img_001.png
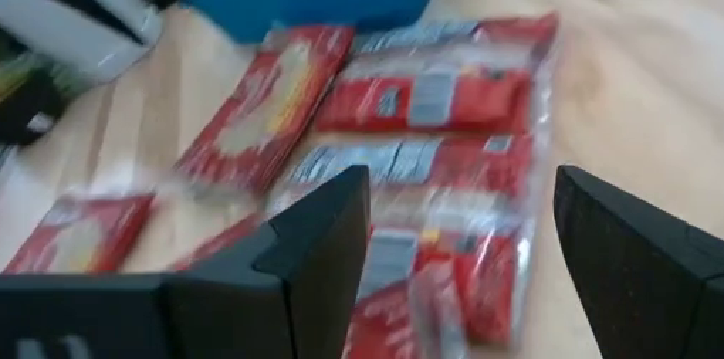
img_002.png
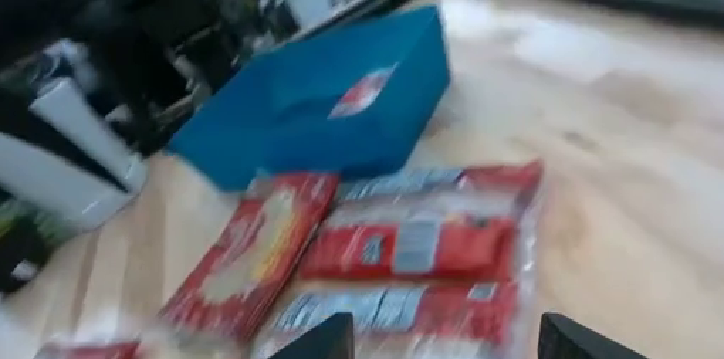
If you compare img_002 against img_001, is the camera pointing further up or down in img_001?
down
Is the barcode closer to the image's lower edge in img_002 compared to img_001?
yes
